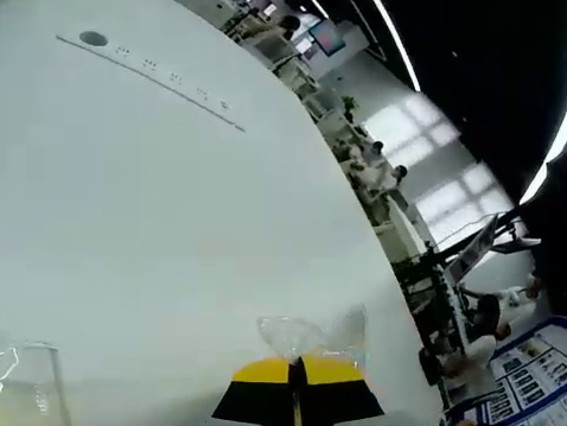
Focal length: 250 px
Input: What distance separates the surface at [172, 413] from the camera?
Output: Depth: 3.3 in.
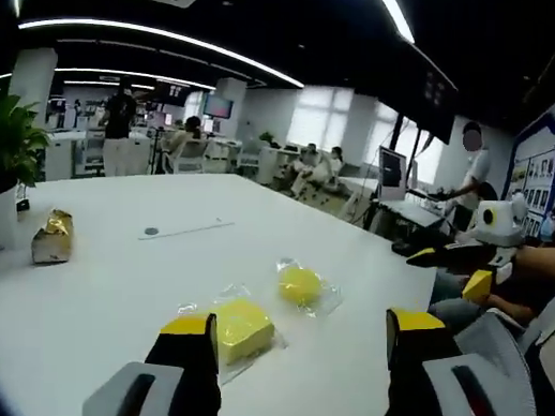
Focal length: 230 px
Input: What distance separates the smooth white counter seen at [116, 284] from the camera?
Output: Depth: 12.3 in.
